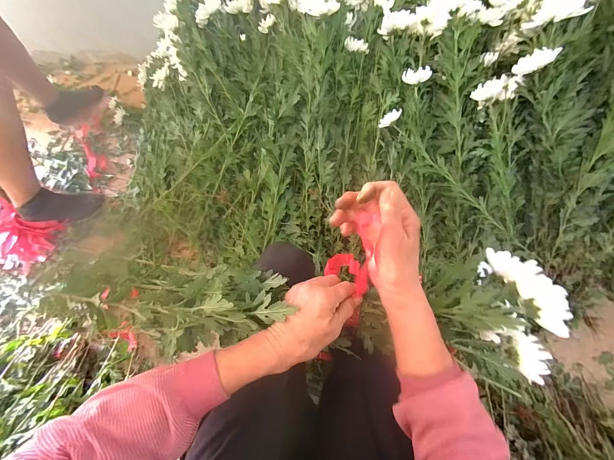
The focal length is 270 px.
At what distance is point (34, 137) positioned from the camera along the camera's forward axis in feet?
3.288

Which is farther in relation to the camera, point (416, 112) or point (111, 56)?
point (111, 56)

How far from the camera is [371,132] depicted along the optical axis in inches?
28.01

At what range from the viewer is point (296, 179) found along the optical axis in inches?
29.90

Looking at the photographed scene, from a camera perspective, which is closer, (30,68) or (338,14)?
(338,14)

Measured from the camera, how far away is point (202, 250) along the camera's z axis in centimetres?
82.0

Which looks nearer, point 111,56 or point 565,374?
point 565,374

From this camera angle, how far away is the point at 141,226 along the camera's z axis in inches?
35.94

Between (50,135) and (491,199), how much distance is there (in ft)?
5.130

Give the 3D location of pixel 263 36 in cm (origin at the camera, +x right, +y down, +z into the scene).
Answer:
(-12.0, -53.0, 72.4)

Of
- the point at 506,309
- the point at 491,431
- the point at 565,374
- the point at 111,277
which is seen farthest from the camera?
the point at 565,374

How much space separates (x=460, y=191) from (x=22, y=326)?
4.202ft

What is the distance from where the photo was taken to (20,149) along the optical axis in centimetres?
77.4

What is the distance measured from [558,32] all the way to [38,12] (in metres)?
1.874

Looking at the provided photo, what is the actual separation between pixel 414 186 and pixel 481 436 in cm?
55.3

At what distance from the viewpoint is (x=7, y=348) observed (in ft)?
2.234

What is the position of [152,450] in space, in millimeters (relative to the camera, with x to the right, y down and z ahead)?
(-141, 201, 242)

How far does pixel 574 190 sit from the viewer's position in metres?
0.626

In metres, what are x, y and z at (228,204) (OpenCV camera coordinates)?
(-0.225, -0.074, 0.761)

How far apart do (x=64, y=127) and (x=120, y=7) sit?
56.4cm

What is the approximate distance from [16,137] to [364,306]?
105.9 cm

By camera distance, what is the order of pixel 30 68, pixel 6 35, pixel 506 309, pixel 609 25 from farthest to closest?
pixel 30 68 → pixel 6 35 → pixel 609 25 → pixel 506 309

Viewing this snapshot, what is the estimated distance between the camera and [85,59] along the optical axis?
51.92 inches
